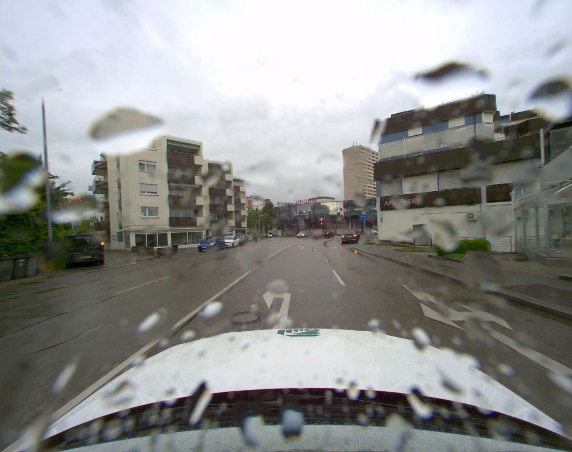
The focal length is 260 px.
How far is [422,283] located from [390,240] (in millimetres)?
22642

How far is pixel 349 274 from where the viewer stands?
29.6 ft

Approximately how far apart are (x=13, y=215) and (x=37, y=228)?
1.56 metres

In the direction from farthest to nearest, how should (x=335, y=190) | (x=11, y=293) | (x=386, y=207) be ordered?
1. (x=386, y=207)
2. (x=335, y=190)
3. (x=11, y=293)

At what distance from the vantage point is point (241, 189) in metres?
60.9

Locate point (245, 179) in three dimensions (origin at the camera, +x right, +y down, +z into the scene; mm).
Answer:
(-9578, -10848, 62227)

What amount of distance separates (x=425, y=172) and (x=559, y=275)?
23291 millimetres

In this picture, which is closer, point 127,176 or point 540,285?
point 540,285

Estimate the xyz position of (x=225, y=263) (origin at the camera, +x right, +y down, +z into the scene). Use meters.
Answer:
(-3.12, 1.94, 13.49)

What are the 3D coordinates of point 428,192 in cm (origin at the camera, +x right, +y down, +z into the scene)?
(1497, -342, 2677)

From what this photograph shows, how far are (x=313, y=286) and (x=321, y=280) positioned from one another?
759 mm

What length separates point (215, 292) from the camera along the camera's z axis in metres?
6.66

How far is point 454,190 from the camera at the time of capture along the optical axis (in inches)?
1000

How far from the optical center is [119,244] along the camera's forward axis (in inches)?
1399

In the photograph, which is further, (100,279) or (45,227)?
(45,227)

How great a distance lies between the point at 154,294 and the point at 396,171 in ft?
91.3

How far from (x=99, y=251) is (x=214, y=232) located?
30.0 m

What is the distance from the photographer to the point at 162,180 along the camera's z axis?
33206mm

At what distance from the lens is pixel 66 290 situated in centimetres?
871

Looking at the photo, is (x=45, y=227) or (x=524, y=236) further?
(x=45, y=227)

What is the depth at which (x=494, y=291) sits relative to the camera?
5.82 meters

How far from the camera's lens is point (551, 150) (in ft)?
45.6

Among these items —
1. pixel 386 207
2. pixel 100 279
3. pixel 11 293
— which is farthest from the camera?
pixel 386 207
